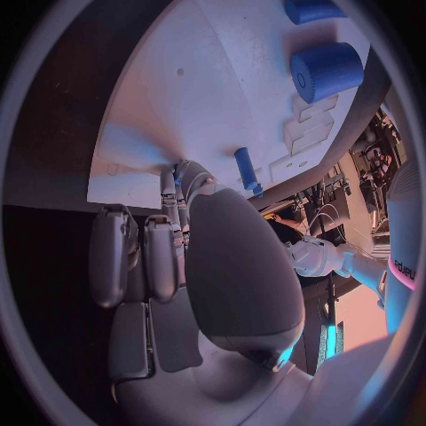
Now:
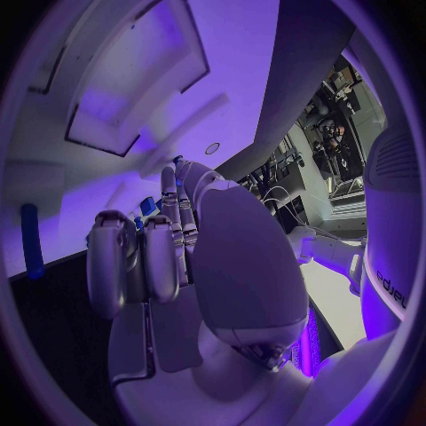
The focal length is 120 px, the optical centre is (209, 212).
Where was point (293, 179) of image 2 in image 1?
[339, 206]
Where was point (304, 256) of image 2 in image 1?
[345, 270]
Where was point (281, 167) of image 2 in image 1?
[329, 191]
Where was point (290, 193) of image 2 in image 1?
[335, 220]
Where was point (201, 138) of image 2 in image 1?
[303, 157]
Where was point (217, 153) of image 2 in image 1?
[301, 167]
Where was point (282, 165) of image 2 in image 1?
[330, 189]
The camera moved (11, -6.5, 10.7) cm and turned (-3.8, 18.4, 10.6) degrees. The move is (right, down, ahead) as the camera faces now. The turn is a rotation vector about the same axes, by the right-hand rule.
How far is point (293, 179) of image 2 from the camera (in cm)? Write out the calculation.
Same point in image 1: (339, 206)
Lens distortion: too large to triangulate
Estimated depth ≈ 124.2 cm
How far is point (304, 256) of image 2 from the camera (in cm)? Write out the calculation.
Same point in image 1: (345, 270)
Lens distortion: too large to triangulate
Estimated depth ≈ 37.2 cm
